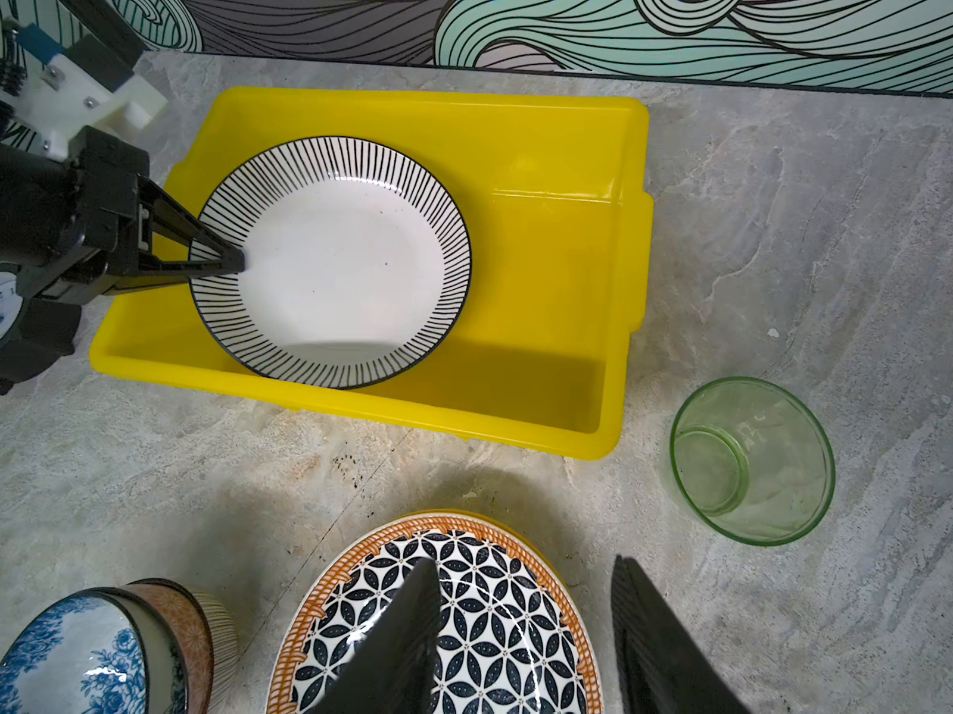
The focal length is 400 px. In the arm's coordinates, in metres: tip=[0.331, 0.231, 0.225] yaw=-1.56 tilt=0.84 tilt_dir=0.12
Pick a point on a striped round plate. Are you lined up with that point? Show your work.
Striped round plate: pixel (350, 265)
Going straight down, the gripper lands at: (554, 536)
Error right in the picture ≈ -0.169 m
Error up in the picture ≈ 0.206 m
Picture right, in the arm's axes = (cos(yaw), sin(yaw)) = (cos(-1.56), sin(-1.56)) = (0.011, -1.000)
Picture up, in the arm's axes = (-sin(yaw), cos(yaw)) = (1.000, 0.011)
Move = error right × picture right + error up × picture up = -0.169 × (0.011, -1.000) + 0.206 × (1.000, 0.011) = (0.204, 0.171) m
Goal = tip + move = (0.331, 0.231) + (0.204, 0.171) = (0.535, 0.402) m
Distance to move = √(0.204² + 0.171²) = 0.266 m
Lined up (within 0.02 m)? 0.266 ≥ 0.02, so no
